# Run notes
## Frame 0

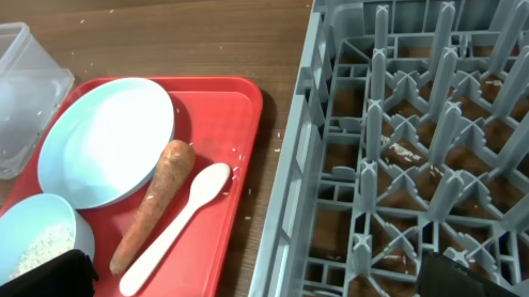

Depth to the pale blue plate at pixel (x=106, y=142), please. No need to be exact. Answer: That's 434 millimeters.
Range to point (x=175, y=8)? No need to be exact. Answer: Somewhere near 555 millimeters.
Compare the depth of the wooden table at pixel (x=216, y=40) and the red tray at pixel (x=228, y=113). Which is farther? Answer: The wooden table is deeper.
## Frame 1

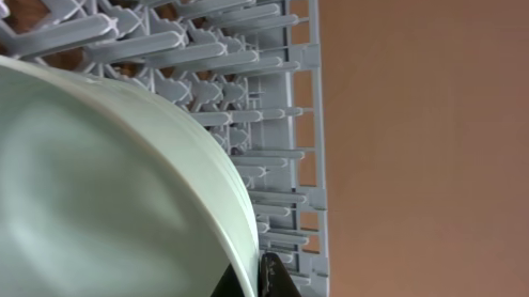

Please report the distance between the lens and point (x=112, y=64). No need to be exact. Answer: Somewhere near 269 millimeters.
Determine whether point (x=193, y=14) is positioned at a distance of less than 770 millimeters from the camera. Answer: yep
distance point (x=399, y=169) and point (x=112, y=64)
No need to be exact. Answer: Close to 432 millimeters.
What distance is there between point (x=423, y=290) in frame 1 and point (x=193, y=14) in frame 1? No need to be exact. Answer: My estimate is 527 millimeters.
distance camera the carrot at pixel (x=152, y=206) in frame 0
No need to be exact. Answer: Estimated at 345 millimeters.
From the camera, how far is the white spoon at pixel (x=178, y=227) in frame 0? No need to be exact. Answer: 344 millimeters.
